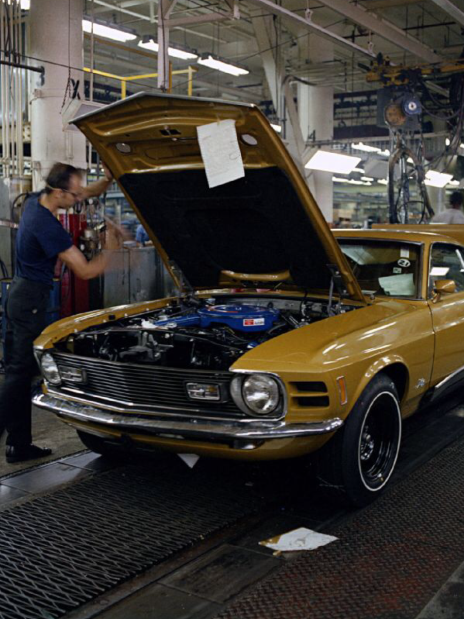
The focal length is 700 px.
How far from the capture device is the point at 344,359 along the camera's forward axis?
3398 mm

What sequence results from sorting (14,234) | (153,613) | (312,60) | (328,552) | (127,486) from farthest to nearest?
(312,60) → (14,234) → (127,486) → (328,552) → (153,613)

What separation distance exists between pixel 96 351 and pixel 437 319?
2130 millimetres

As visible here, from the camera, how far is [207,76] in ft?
60.6

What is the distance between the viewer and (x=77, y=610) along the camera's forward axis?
9.04ft

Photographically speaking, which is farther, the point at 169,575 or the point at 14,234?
the point at 14,234

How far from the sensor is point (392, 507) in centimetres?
373

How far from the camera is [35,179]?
8.98m

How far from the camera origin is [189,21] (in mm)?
8219

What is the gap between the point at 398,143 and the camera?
11203 millimetres

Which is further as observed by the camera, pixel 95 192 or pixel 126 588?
pixel 95 192

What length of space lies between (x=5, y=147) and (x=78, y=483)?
5.92 metres

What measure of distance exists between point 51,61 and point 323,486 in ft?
23.5

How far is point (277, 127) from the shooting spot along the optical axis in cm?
1393

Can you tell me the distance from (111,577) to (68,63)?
7454 mm

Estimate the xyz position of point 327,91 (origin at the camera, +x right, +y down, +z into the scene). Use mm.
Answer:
(2077, -4731, 15180)

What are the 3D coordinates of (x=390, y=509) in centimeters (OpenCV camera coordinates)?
(84, 106, 371)

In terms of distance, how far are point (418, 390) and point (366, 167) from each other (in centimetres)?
1553

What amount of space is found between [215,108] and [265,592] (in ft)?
7.57

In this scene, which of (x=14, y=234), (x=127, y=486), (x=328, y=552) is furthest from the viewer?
(x=14, y=234)

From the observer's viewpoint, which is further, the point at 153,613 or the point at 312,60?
the point at 312,60

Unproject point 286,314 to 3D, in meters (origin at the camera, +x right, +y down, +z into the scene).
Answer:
(0.34, 0.03, 4.43)

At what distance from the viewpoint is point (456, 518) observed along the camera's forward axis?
358 centimetres
